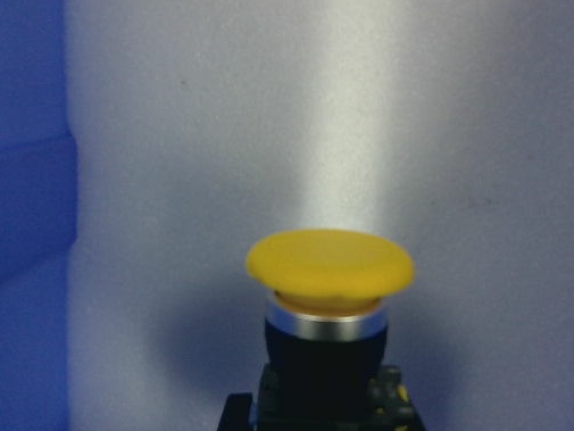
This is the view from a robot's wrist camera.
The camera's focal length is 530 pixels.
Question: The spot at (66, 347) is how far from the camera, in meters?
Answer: 0.182 m or so.

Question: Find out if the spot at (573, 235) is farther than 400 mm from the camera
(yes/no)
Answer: no

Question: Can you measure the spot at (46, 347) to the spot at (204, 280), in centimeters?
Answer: ~5.5 cm

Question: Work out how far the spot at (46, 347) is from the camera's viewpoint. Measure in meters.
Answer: Close to 0.168 m.

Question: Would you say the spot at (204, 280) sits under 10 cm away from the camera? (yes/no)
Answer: no

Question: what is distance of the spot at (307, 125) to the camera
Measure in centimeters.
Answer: It's about 16.5 cm away.

